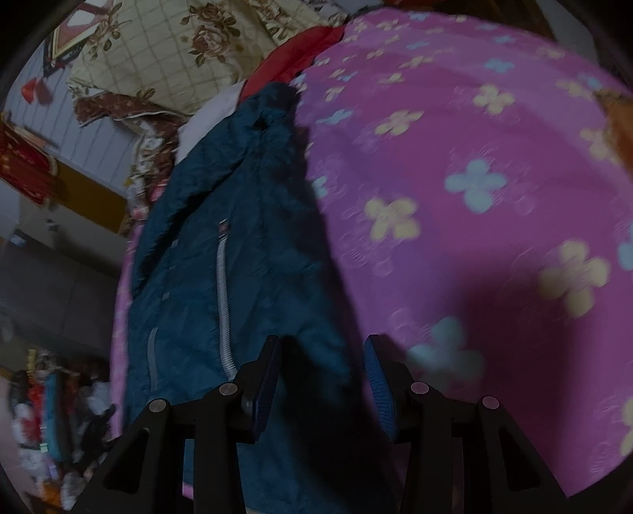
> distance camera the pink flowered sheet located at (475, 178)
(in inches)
about 4.7 inches
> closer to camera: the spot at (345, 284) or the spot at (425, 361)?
the spot at (425, 361)
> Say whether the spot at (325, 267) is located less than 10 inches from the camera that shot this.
yes
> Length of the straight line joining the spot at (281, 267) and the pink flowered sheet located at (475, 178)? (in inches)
about 5.4 inches
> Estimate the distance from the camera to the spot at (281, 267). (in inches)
about 6.0 inches
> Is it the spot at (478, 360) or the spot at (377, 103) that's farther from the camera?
the spot at (377, 103)
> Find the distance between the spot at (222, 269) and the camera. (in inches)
about 8.3 inches
